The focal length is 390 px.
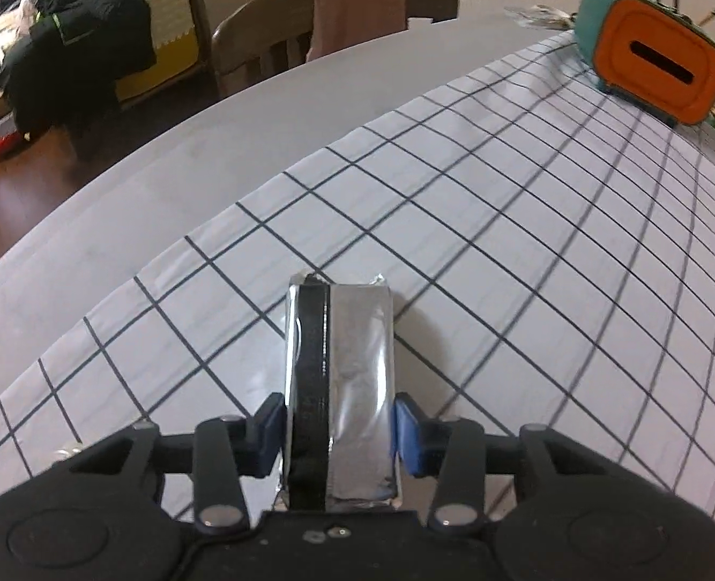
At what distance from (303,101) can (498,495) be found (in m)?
0.313

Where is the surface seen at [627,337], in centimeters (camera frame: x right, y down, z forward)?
(16.5, 2.7, 20.1)

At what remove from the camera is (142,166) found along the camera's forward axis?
10.18 inches

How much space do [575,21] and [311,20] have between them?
0.392 meters

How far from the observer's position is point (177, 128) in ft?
0.932

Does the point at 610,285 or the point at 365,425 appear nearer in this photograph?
the point at 365,425

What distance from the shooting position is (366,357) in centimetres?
14.0

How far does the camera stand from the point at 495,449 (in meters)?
0.084

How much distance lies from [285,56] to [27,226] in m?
1.366

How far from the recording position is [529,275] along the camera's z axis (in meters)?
0.220

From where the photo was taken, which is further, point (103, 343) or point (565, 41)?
point (565, 41)

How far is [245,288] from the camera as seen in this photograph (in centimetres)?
20.4

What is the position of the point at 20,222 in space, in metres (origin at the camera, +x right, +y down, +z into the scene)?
(-1.362, -0.299, 1.174)

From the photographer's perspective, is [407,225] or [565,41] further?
[565,41]

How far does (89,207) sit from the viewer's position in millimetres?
235

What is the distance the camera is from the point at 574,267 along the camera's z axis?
0.743 ft

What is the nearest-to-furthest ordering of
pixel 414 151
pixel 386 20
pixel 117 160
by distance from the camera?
1. pixel 414 151
2. pixel 386 20
3. pixel 117 160

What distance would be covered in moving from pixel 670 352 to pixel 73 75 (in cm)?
169.6

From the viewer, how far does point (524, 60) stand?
38.7cm

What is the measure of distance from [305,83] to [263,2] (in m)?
0.233

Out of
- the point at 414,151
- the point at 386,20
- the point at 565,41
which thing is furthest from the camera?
the point at 386,20

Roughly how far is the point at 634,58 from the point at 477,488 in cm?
51.3

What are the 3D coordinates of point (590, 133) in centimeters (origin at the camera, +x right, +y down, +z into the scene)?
(23.0, -15.5, 32.1)
